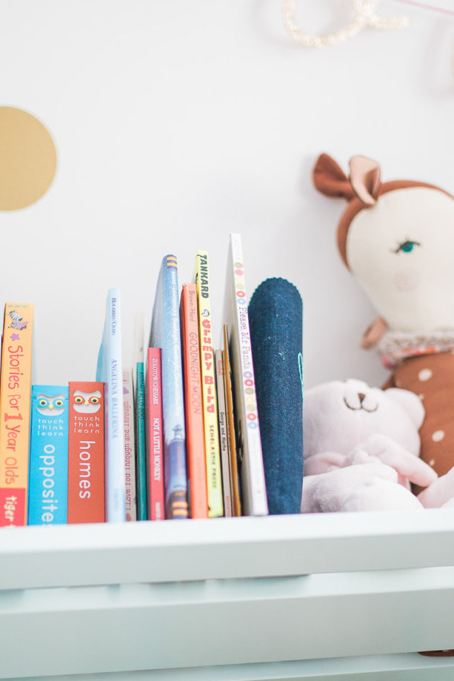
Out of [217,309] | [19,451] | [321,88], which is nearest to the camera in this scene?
[19,451]

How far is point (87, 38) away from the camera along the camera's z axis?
1252 mm

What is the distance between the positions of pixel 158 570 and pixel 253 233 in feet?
2.16

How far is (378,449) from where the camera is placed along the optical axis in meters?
1.05

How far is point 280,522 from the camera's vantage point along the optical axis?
758mm

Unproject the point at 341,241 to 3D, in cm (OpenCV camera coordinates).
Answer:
(17, -14, 125)

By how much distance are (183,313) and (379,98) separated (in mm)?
601

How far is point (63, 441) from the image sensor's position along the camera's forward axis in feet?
2.90

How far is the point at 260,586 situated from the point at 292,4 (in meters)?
0.85

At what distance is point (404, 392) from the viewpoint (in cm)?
118

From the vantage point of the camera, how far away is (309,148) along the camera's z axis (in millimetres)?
1296

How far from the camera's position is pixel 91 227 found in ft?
4.10

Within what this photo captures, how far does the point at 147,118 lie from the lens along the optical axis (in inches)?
49.8

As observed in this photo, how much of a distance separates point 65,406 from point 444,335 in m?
0.58

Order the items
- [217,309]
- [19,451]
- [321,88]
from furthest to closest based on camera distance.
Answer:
[321,88]
[217,309]
[19,451]

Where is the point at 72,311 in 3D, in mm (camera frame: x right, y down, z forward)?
(-228, -41, 1243)

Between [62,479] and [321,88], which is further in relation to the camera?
[321,88]

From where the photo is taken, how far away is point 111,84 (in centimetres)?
126

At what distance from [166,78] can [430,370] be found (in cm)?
57

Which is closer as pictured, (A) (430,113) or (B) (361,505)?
(B) (361,505)

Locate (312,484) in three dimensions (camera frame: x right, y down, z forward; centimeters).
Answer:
(10, 17, 97)

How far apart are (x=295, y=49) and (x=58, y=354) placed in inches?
22.5

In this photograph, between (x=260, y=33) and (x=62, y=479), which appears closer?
(x=62, y=479)
